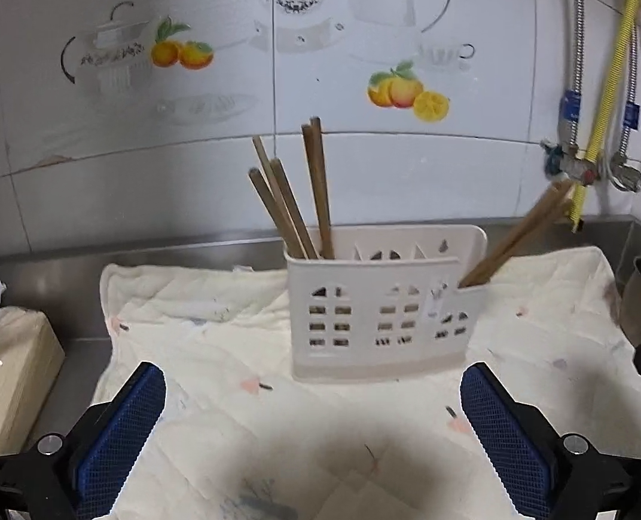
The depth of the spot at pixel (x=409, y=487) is 25.1 cm.
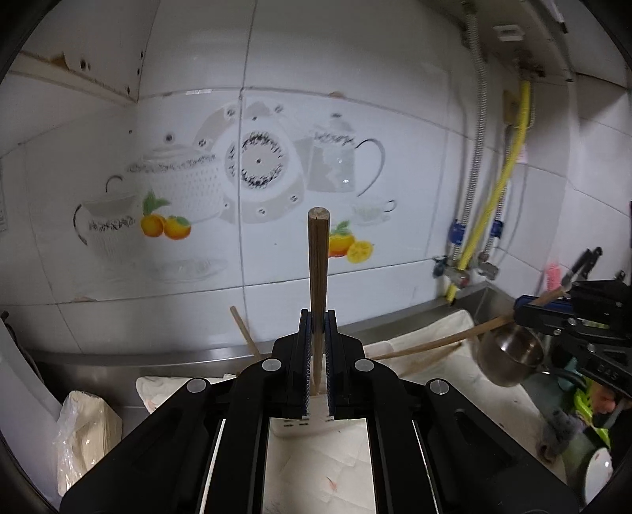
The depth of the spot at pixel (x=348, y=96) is 26.0 cm.
